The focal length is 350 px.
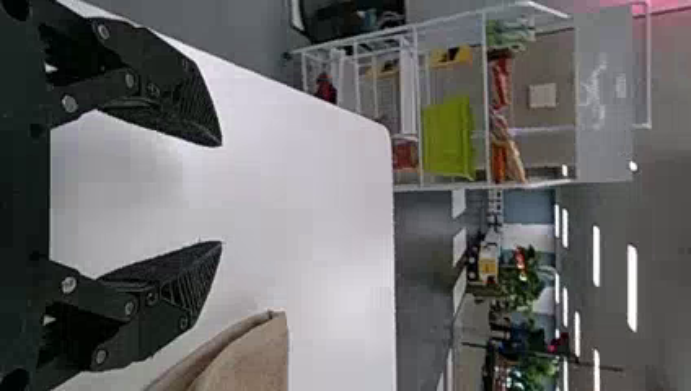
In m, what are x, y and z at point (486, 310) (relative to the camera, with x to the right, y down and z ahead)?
(3.671, 3.040, 9.162)

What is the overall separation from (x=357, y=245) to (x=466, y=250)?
28.275ft

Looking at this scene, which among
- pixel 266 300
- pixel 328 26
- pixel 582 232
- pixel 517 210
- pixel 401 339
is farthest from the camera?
pixel 517 210

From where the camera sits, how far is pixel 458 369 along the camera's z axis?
6.93 m

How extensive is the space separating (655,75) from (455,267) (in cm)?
557.6

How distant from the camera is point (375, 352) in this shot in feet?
1.89

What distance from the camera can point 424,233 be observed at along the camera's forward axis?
458.1 cm

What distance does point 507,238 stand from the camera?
12219mm

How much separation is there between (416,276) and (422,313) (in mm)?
651

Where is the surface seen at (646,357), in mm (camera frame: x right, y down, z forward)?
(4125, 2250, 4802)

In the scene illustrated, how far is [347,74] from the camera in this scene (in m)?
1.97

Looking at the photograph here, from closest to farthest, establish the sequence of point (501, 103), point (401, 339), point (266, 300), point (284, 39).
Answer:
point (266, 300)
point (501, 103)
point (284, 39)
point (401, 339)

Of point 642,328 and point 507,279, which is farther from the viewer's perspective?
point 507,279

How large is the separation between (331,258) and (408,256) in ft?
11.78

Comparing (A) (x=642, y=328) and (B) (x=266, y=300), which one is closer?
(B) (x=266, y=300)

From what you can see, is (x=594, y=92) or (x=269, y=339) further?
(x=594, y=92)

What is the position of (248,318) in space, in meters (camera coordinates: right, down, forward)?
(-0.080, 0.103, 0.290)

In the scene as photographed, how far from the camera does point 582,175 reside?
4.895 feet

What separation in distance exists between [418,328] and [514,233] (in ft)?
30.65

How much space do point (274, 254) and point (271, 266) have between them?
0.01 meters

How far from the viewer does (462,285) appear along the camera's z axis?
7790 millimetres

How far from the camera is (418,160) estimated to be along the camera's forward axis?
5.315 ft

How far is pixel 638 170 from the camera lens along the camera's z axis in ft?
16.79
